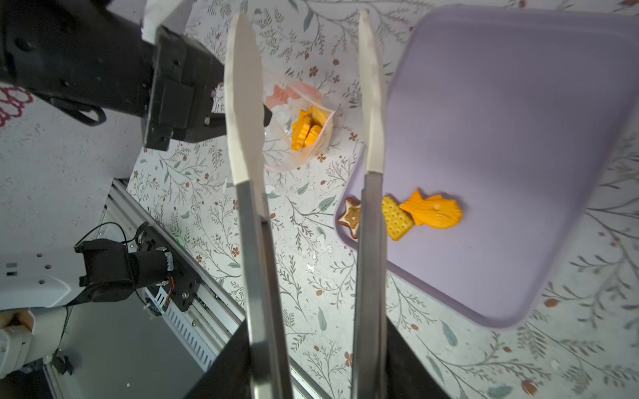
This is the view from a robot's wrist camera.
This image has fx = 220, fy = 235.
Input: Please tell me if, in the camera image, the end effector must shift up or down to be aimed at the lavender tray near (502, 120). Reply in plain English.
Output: In my own camera frame, to point at the lavender tray near (502, 120) I have to go up.
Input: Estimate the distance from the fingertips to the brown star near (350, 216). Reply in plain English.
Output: The brown star near (350, 216) is located 0.205 m from the end effector's fingertips.
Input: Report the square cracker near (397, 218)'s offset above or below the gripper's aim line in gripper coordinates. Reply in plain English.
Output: The up/down move of the end effector in its own frame that lines it up with the square cracker near (397, 218) is 0.060 m down.
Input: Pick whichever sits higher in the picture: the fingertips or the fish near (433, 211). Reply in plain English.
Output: The fish near (433, 211) is higher in the picture.
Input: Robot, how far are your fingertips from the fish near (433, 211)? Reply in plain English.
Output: From the end effector fingertips to the fish near (433, 211) it is 0.210 m.
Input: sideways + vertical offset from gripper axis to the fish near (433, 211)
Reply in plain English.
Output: The alignment correction needed for the fish near (433, 211) in the end effector's frame is 0.131 m right and 0.041 m down.
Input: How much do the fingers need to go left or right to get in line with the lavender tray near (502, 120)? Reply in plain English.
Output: Laterally, the lavender tray near (502, 120) lies away from the gripper tips by 0.207 m right.
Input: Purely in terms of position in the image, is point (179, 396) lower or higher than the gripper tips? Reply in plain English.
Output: Point (179, 396) is lower in the image.
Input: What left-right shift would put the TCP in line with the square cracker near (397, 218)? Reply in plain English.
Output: With respect to the gripper tips, the lateral displacement of the square cracker near (397, 218) is 0.097 m right.
